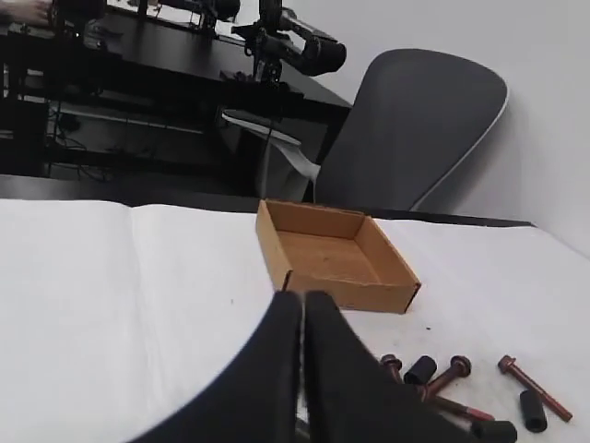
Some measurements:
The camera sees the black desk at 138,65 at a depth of 1.230 m.
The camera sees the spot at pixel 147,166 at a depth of 2.301 m.
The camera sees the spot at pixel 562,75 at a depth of 0.903 m.
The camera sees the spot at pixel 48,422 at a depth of 0.270 m.
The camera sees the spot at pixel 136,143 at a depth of 2.542 m.
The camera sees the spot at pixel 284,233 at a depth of 0.570 m.
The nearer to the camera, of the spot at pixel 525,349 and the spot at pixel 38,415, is the spot at pixel 38,415.
